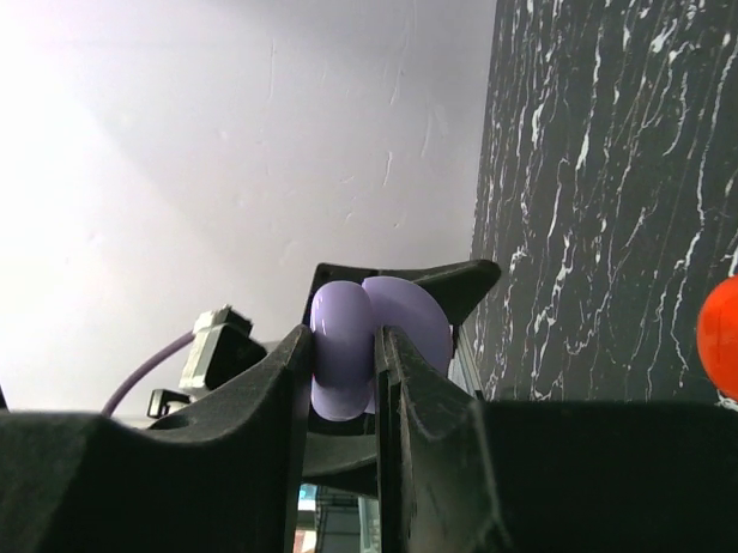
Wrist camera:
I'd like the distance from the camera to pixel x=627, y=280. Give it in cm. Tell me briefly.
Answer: Seen from the camera, pixel x=627, y=280 lies at a depth of 28.0 centimeters.
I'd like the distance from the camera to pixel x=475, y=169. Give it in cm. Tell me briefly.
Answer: Seen from the camera, pixel x=475, y=169 lies at a depth of 75.5 centimeters.
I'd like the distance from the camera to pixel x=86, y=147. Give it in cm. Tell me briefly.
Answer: Seen from the camera, pixel x=86, y=147 lies at a depth of 77.0 centimeters.
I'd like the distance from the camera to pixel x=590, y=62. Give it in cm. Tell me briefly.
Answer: Seen from the camera, pixel x=590, y=62 lies at a depth of 34.1 centimeters.
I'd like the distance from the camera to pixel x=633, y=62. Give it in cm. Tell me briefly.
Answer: Seen from the camera, pixel x=633, y=62 lies at a depth of 28.0 centimeters.
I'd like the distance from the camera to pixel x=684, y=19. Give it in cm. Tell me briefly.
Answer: Seen from the camera, pixel x=684, y=19 lies at a depth of 23.4 centimeters.
